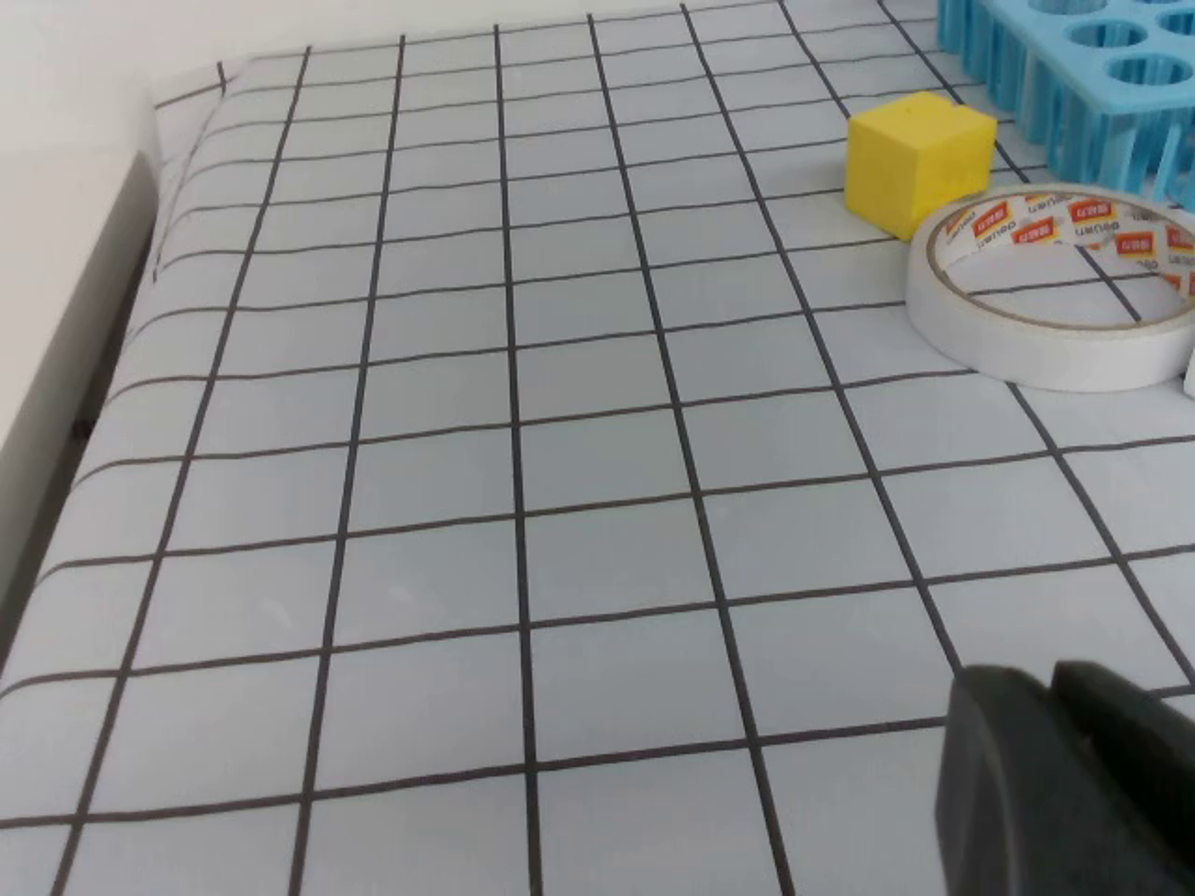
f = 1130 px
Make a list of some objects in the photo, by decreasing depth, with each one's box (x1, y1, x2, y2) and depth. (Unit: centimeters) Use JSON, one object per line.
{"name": "yellow cube", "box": [846, 93, 997, 241], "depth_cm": 39.1}
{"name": "blue plastic rack", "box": [937, 0, 1195, 211], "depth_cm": 37.6}
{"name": "white tape roll", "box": [906, 185, 1195, 392], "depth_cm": 34.3}

